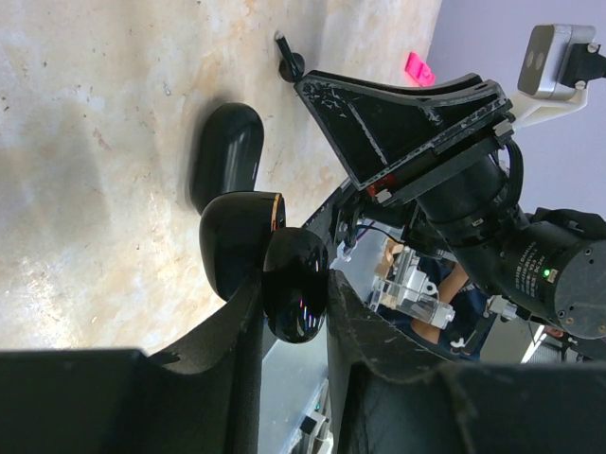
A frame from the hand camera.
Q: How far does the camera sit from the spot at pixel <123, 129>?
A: 16.5 cm
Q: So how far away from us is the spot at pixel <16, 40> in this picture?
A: 11.7 cm
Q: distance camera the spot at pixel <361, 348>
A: 8.3 cm
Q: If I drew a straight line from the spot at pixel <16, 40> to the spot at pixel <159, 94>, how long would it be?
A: 6.2 cm
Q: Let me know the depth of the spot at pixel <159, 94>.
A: 17.6 cm
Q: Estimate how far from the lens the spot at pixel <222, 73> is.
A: 20.8 cm
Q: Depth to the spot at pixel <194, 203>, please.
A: 21.8 cm
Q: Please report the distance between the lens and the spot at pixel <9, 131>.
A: 12.5 cm
